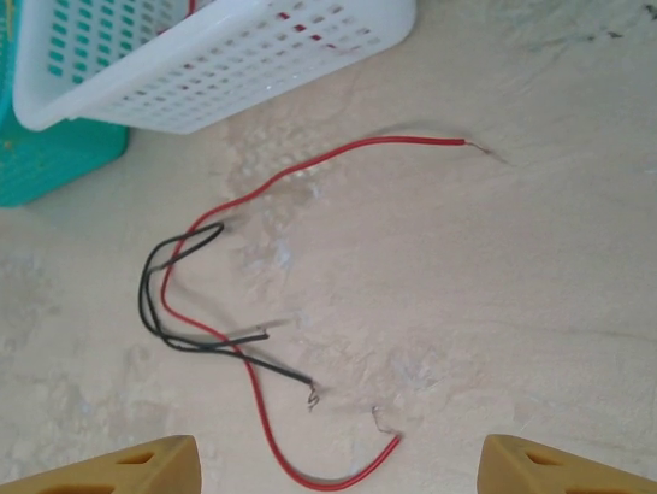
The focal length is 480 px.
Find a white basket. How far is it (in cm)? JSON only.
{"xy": [131, 63], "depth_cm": 22.5}
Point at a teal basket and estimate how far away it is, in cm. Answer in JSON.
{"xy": [9, 165], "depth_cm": 37.0}
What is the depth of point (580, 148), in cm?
21.0
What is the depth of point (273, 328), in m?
0.287
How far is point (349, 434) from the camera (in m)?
0.249
